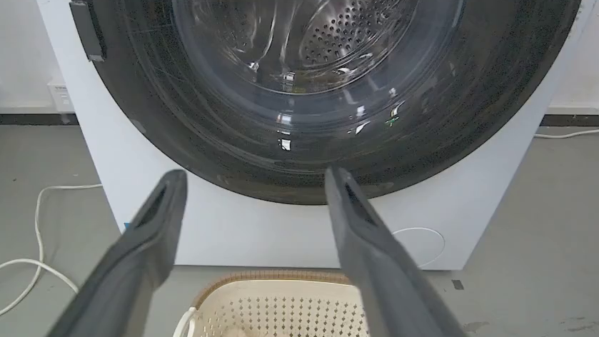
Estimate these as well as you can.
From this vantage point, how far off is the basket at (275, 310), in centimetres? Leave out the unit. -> 52.1
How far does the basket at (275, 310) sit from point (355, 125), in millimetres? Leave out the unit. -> 295
